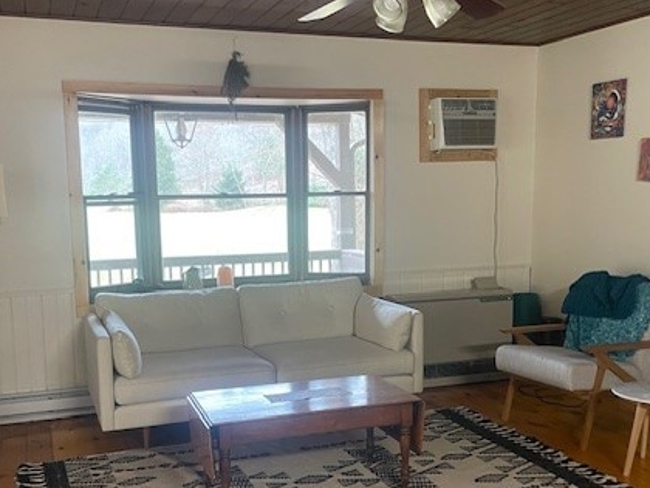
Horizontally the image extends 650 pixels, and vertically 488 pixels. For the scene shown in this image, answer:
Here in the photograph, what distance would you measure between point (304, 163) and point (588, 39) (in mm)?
2061

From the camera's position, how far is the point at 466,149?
5253 millimetres

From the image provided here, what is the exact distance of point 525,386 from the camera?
4.96 metres

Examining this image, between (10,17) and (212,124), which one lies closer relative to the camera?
(10,17)

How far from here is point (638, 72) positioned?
4.54 m

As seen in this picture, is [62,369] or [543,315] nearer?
[62,369]

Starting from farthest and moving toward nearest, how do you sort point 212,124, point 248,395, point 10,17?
point 212,124, point 10,17, point 248,395

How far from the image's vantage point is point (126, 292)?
15.2 ft

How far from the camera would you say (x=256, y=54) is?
4.70 m

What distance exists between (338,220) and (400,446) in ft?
6.87

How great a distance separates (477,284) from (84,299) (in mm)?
2756

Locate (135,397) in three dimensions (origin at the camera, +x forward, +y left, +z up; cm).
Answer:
(361, 97, -79)

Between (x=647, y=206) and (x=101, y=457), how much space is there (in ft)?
11.6

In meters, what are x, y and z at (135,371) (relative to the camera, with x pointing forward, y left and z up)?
(3.62, 0.97, -0.65)

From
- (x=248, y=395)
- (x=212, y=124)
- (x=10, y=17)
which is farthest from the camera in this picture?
(x=212, y=124)

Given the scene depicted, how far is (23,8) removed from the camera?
13.2 ft

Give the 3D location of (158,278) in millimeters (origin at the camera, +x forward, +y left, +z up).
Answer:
(4781, 1119, -230)

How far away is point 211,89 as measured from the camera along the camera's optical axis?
181 inches

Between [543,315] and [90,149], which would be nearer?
[90,149]

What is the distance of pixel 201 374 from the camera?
12.3ft

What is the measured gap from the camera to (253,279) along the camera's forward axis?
501 centimetres

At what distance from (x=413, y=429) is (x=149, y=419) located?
53.9 inches

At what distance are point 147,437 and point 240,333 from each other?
2.97 ft
